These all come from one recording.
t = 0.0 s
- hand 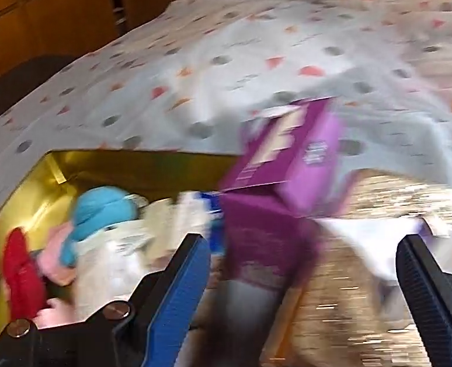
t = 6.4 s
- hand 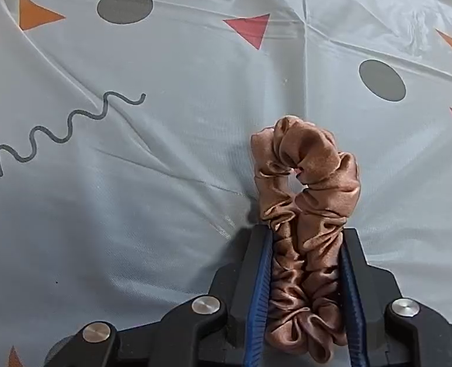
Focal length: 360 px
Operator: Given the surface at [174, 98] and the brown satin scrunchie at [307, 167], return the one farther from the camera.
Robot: the surface at [174, 98]
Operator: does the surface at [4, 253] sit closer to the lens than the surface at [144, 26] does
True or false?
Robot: true
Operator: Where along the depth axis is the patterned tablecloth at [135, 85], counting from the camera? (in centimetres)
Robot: approximately 14.7 centimetres
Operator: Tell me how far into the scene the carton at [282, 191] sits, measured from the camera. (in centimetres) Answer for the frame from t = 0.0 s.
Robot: approximately 21.4 centimetres
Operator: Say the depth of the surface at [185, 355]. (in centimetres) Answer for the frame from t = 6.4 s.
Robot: approximately 6.5 centimetres
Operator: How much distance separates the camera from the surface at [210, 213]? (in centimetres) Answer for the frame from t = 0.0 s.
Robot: approximately 30.8 centimetres
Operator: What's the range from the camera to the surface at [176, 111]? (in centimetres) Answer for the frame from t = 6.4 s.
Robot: approximately 14.5 centimetres
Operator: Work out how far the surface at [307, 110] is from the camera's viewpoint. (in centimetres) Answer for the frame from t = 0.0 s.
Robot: approximately 25.4 centimetres
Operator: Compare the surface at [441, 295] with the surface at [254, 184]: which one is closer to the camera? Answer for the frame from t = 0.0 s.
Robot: the surface at [441, 295]
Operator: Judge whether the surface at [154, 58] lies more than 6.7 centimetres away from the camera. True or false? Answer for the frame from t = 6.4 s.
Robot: true
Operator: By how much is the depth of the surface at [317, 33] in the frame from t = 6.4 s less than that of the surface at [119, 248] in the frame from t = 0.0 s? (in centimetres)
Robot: 9.7 centimetres
